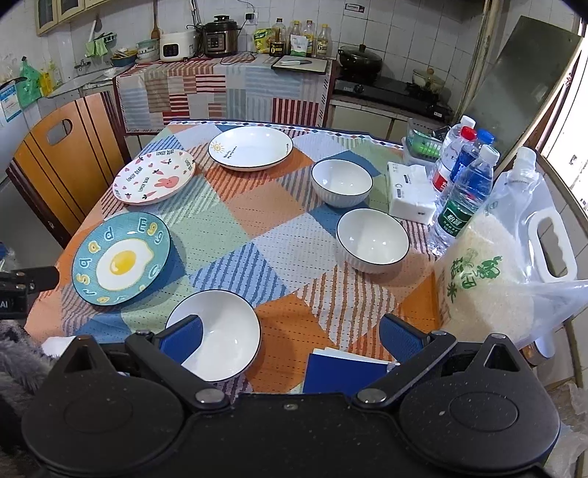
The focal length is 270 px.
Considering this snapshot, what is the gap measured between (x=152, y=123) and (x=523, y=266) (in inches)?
75.94

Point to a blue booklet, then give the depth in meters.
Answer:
[341, 371], 0.338 meters

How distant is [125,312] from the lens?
1.177ft

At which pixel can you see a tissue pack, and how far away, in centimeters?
[411,193], 49.9 centimeters

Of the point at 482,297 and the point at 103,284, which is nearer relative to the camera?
the point at 482,297

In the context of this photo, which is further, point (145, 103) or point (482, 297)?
point (145, 103)

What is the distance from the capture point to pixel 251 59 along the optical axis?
1276mm

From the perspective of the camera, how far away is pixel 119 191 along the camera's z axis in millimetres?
510

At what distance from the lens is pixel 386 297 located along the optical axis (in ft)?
1.330

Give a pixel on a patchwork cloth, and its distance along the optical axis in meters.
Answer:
[257,220], 0.503 meters

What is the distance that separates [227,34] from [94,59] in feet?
4.218

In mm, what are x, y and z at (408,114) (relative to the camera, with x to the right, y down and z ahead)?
(654, -780, 1269)

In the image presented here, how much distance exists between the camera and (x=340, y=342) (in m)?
0.368

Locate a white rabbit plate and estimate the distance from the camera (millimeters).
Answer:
(154,176), 567 millimeters

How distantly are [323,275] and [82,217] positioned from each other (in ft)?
2.381

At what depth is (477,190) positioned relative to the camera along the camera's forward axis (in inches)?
13.87

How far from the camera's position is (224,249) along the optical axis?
0.458m

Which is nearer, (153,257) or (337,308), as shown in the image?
(337,308)

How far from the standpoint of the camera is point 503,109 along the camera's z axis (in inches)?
26.69

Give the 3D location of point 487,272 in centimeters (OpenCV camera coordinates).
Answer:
(25.0, 2.1, 28.3)

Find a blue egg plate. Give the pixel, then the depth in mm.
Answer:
(121, 257), 425 mm

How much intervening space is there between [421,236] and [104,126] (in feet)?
3.026

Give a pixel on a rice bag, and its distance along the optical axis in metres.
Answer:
(493, 279), 0.273 metres
